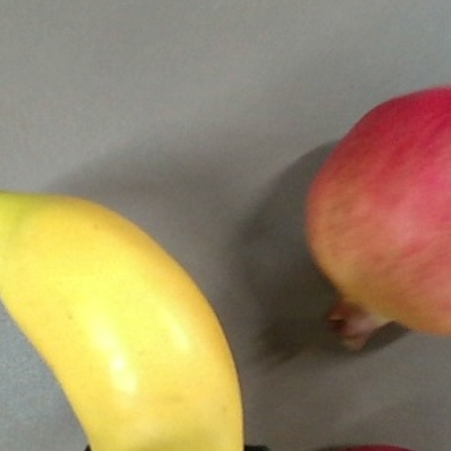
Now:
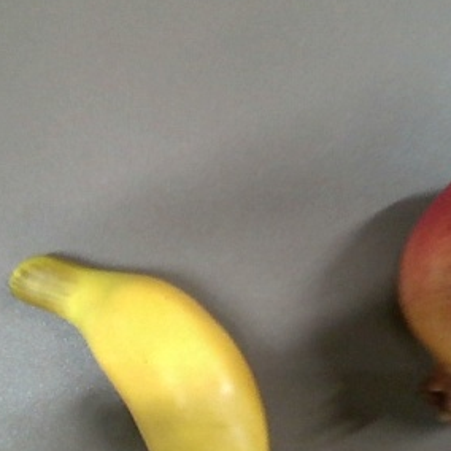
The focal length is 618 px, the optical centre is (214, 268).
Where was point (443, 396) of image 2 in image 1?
[342, 323]
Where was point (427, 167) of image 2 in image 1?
[339, 115]
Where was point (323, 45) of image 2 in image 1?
[236, 6]
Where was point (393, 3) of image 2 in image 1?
out of view
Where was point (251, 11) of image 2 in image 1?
out of view
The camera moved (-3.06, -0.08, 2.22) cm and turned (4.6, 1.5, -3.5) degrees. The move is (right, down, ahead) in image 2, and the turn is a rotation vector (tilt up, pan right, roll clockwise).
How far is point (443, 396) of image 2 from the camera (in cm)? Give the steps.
Same point in image 1: (342, 323)
Lens distortion: small
With the camera's turn undone = (342, 323) rotated by (-4.6, -1.5, 3.5) degrees = (321, 380)
Parallax in x = 321 − 443 = -122 px
Pixels from centre = 321 − 214 = 107 px
Depth = (focal length × move right − pixels from centre × move ahead) / parallax = (618 × (-3.06) − 107 × 2.22) / (-122) = (-1891.08 − 237.54) / (-122) = -2128.62 / (-122) = 17.4 cm
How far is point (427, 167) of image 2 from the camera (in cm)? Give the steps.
Same point in image 1: (339, 115)
Lens distortion: small
With the camera's turn undone = (339, 115) rotated by (-4.6, -1.5, 3.5) degrees = (328, 175)
Parallax in x = 328 − 427 = -99 px
Pixels from centre = 328 − 214 = 114 px
Depth = (focal length × move right − pixels from centre × move ahead) / parallax = (618 × (-3.06) − 114 × 2.22) / (-99) = (-1891.08 − 253.08) / (-99) = -2144.16 / (-99) = 21.7 cm
